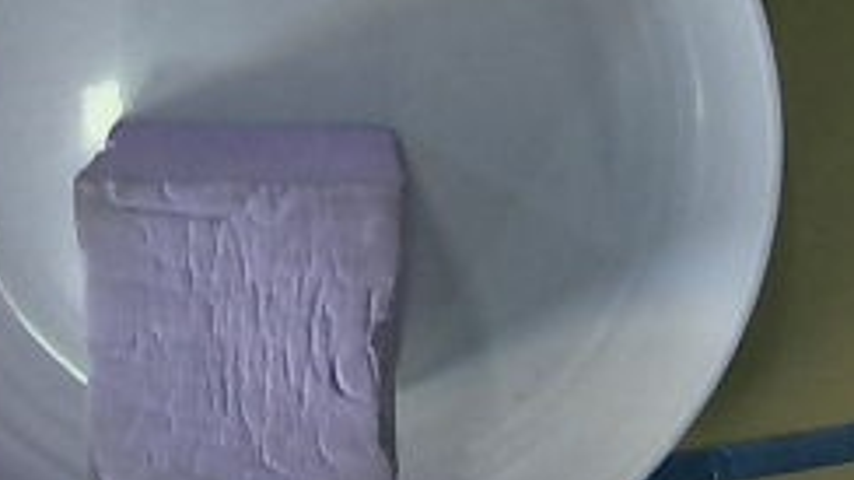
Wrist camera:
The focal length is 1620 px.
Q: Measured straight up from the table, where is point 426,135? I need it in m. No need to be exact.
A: 0.00 m
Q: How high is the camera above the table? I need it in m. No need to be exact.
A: 0.34 m
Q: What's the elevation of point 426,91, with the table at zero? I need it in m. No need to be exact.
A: 0.00 m
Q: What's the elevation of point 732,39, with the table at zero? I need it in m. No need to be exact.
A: 0.02 m
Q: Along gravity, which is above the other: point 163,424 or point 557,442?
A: Point 163,424
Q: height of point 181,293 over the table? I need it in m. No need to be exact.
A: 0.04 m
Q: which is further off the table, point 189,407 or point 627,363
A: Point 189,407
